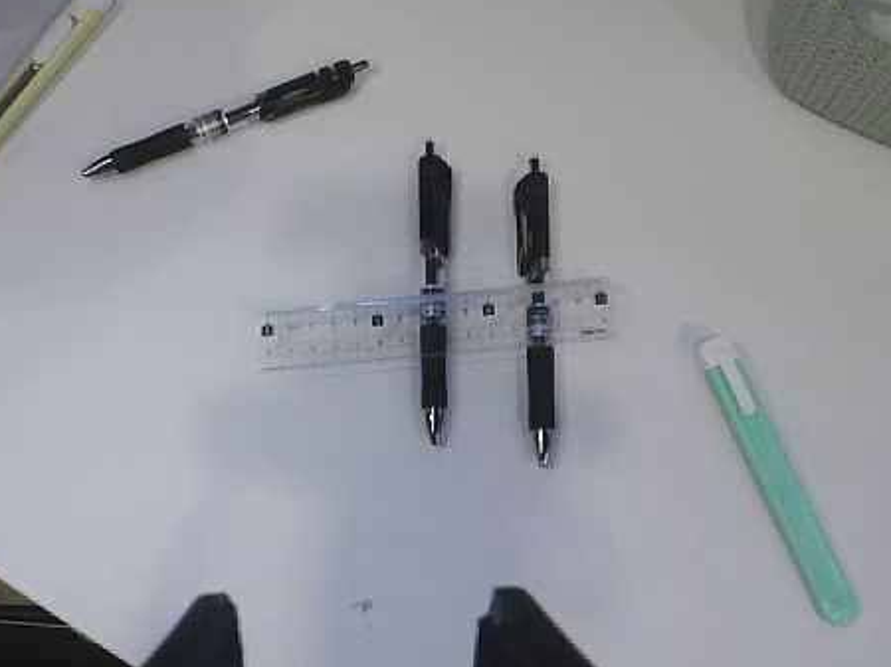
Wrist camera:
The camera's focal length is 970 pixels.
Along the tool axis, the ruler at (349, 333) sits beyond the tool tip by 0.318 metres.
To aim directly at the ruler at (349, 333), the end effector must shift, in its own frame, down.
